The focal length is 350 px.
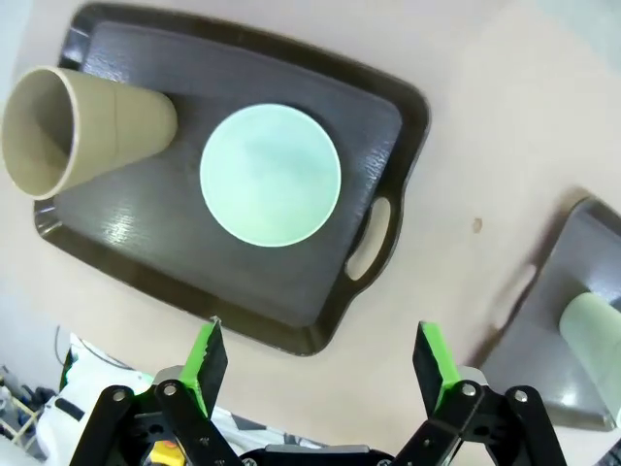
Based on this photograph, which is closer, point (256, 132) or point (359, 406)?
point (256, 132)

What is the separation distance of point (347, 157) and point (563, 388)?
43.9 cm

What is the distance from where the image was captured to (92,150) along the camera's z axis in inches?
7.29

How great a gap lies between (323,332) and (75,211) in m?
0.327

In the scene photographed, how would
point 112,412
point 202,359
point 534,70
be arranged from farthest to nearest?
point 534,70 > point 202,359 > point 112,412

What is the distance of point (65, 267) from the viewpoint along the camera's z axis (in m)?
0.391

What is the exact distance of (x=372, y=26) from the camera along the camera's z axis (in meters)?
0.278

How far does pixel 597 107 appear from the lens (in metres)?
0.272

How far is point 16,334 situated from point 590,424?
2665 millimetres

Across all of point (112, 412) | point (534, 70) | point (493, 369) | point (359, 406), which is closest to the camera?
point (112, 412)

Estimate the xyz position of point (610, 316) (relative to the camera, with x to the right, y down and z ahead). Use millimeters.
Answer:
(312, 80, 271)

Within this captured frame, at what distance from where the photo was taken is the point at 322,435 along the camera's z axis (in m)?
0.439

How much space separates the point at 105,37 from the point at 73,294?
1.096ft

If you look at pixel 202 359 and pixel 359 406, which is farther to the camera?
pixel 359 406

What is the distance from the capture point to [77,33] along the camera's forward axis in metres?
0.277

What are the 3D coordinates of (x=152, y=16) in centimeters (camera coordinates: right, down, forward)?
(-15.9, -21.9, 27.1)

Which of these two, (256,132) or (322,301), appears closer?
(256,132)

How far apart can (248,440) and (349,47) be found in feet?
2.370

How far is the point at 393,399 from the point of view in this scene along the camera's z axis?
0.408 m

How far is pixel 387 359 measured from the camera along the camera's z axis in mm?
388

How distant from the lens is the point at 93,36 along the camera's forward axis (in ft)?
0.941

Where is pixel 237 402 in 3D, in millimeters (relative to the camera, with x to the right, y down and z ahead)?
(-105, 217, 431)

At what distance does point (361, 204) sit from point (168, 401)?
10.49 inches
